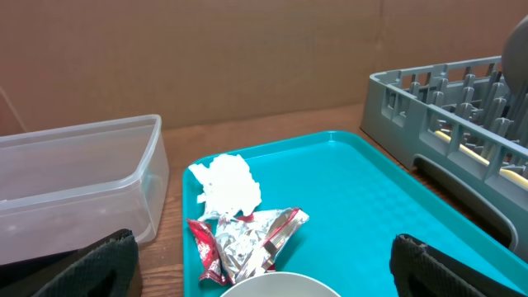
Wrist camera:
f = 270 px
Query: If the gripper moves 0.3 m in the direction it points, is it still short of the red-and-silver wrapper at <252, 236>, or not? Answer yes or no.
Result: No.
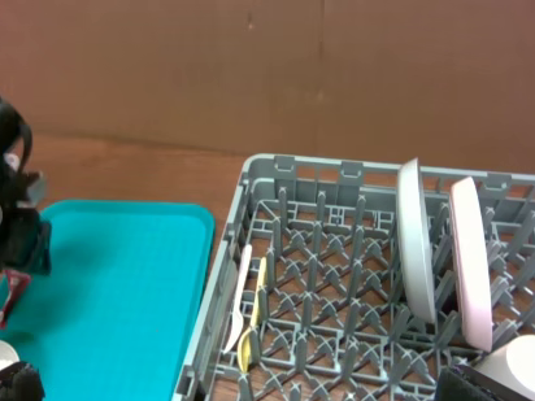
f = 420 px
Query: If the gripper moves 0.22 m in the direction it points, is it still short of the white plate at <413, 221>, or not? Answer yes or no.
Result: Yes.
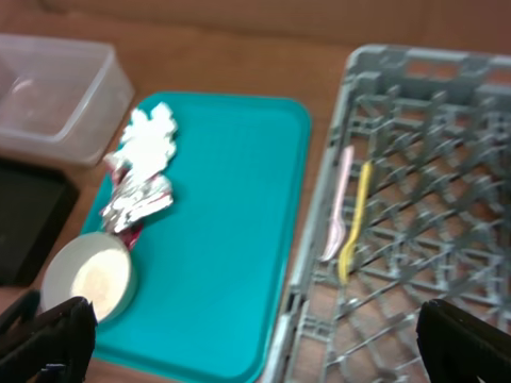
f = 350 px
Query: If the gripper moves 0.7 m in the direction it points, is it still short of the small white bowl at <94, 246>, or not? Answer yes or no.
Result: No.
